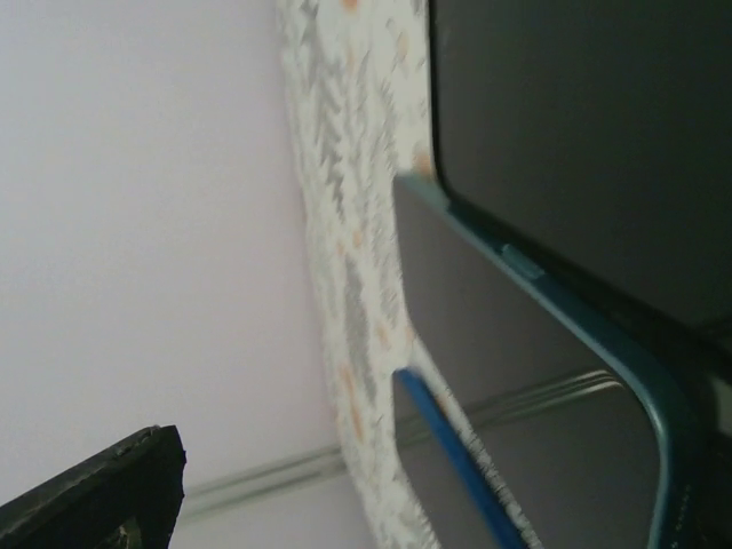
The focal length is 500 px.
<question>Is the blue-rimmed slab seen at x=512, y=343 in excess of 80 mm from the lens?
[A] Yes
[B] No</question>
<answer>[A]</answer>
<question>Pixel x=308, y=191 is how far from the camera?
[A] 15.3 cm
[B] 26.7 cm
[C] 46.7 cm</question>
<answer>[C]</answer>
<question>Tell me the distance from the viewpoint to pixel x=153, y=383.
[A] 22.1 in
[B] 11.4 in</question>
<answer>[A]</answer>
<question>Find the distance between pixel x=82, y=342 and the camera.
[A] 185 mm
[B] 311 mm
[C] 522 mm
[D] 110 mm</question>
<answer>[C]</answer>
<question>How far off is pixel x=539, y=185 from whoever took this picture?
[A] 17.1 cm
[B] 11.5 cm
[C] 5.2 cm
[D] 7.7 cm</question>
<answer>[B]</answer>
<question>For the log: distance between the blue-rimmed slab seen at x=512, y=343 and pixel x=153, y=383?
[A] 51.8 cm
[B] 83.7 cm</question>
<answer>[A]</answer>
